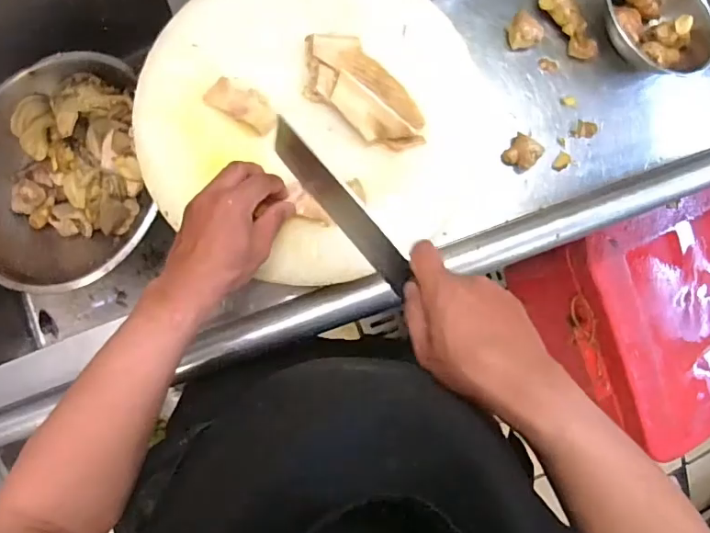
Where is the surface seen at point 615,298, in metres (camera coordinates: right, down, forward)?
(0.457, 0.050, 0.921)

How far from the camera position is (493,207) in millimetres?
651

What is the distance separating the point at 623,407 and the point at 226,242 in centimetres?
83.0

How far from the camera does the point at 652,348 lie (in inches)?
35.94

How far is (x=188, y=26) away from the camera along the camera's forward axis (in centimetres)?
55.9

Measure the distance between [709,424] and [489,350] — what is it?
833 mm

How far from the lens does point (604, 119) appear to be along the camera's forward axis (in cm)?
67.1

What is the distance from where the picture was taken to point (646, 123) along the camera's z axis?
0.68m

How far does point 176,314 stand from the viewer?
1.468 feet

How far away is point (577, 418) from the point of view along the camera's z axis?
0.37m

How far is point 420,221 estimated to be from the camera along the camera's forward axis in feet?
1.99

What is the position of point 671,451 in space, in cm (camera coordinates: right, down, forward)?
(60.6, 33.5, 91.2)

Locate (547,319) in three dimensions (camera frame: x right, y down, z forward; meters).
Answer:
(0.392, 0.103, 1.107)

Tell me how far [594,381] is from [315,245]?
2.241 feet

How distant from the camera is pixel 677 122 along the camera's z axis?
68.0 cm

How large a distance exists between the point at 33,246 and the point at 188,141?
1.469ft
